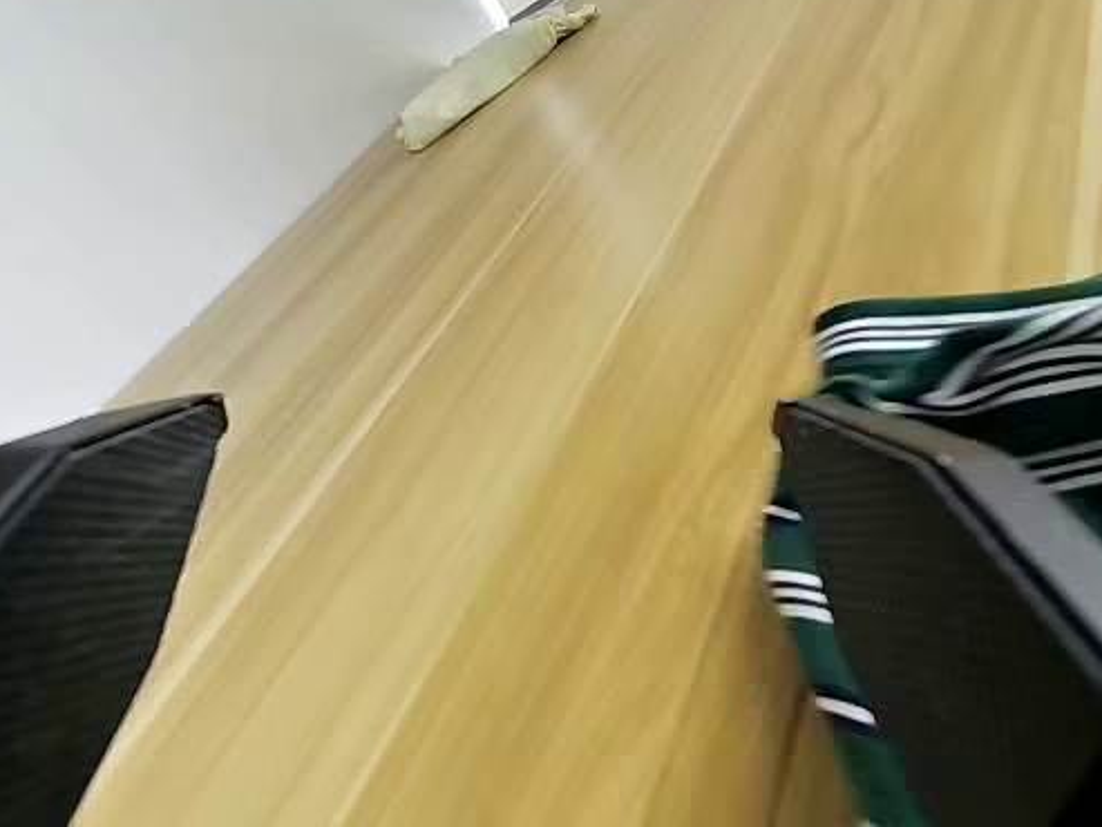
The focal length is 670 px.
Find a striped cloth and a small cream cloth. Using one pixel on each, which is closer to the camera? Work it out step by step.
Striped cloth: pixel (1069, 378), depth ≈ 12.8 cm
Small cream cloth: pixel (513, 50), depth ≈ 65.6 cm
Comparison: 12.8 < 65.6
Answer: striped cloth
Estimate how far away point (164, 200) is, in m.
0.689
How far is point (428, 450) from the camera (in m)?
0.274
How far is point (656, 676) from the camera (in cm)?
15.3
